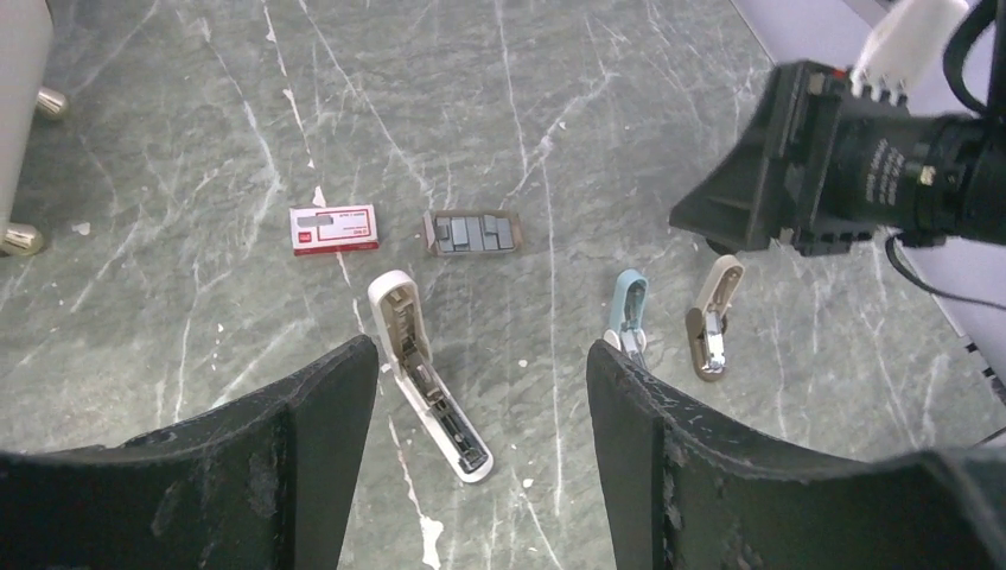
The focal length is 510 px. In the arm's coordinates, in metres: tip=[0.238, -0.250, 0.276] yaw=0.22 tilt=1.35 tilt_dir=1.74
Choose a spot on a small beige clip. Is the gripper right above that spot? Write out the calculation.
Small beige clip: pixel (707, 315)
Where the gripper would land: (409, 464)
Error right in the picture ≈ 0.255 m
Error up in the picture ≈ 0.136 m
Picture right, in the arm's axes = (cos(yaw), sin(yaw)) = (cos(0.22), sin(0.22)) = (0.976, 0.218)
Picture up, in the arm's axes = (-sin(yaw), cos(yaw)) = (-0.218, 0.976)
Move = error right × picture right + error up × picture up = 0.255 × (0.976, 0.218) + 0.136 × (-0.218, 0.976) = (0.219, 0.188) m
Goal = tip + move = (0.238, -0.250) + (0.219, 0.188) = (0.457, -0.062) m
Distance to move = √(0.219² + 0.188²) = 0.289 m
Lined up (within 0.02 m)? 0.289 ≥ 0.02, so no
